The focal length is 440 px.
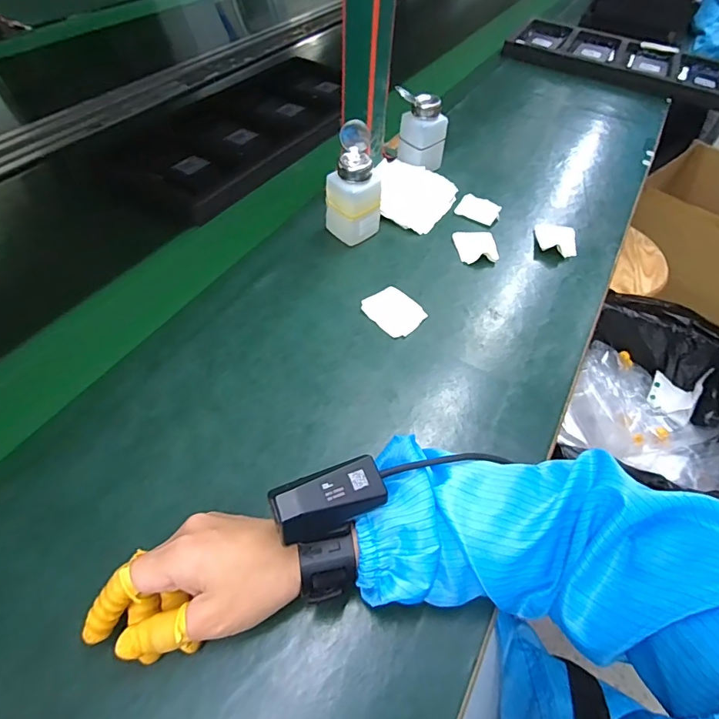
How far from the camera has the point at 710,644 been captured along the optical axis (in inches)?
8.20

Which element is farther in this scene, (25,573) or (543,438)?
(543,438)

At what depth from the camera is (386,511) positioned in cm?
30.3

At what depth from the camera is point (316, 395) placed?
1.377 ft

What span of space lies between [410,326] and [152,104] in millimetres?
621

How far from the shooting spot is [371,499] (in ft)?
0.915

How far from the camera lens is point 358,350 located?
1.466 ft

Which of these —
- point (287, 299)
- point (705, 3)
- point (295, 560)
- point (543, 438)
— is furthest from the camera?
point (705, 3)

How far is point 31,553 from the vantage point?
336mm

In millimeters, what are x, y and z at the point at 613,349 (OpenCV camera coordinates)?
(425, -18, 732)

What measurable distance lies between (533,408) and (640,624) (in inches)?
8.20

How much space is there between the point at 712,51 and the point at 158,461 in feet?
4.873

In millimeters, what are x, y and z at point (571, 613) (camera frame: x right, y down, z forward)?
(127, 151, 274)

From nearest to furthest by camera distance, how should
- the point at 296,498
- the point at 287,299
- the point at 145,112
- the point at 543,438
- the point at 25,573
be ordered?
the point at 296,498 → the point at 25,573 → the point at 543,438 → the point at 287,299 → the point at 145,112

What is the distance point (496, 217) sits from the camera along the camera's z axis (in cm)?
58.5

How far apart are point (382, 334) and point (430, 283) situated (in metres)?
0.098

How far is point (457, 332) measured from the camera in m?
0.471

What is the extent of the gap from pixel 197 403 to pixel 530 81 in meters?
0.884

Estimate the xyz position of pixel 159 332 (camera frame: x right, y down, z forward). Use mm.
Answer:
(-204, -29, 452)

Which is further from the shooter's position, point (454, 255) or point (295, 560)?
point (454, 255)

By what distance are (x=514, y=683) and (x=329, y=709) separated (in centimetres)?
25.4

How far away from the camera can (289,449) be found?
390 mm

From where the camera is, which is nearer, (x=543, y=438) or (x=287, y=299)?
(x=543, y=438)
